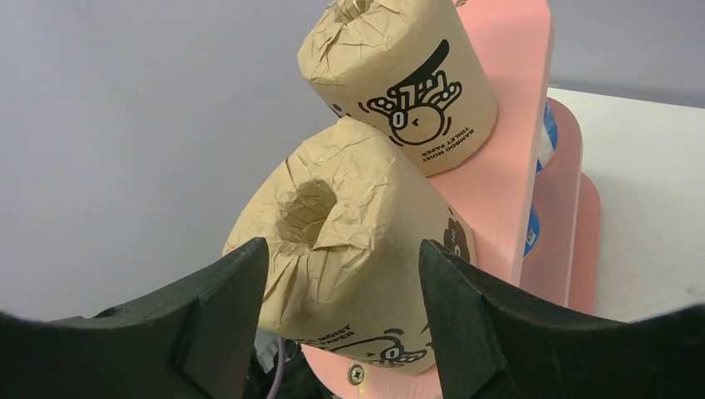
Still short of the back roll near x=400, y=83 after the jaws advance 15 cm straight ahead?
No.

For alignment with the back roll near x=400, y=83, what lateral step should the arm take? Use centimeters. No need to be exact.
Right 3 cm.

